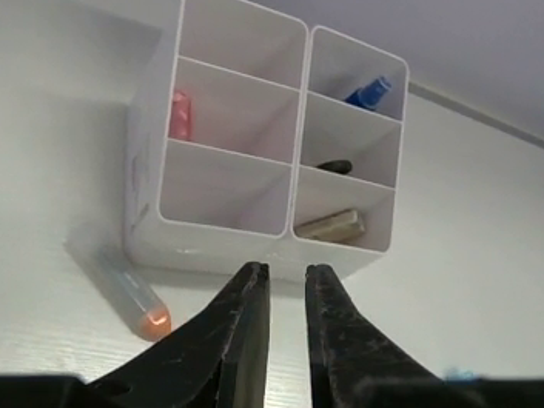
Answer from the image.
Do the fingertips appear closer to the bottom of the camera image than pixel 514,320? No.
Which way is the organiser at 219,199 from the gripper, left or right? Going by the photo, left.
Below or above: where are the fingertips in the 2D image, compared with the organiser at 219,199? The fingertips appear below the organiser at 219,199 in the 2D image.
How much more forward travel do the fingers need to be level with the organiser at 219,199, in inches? Close to 8.1 inches.
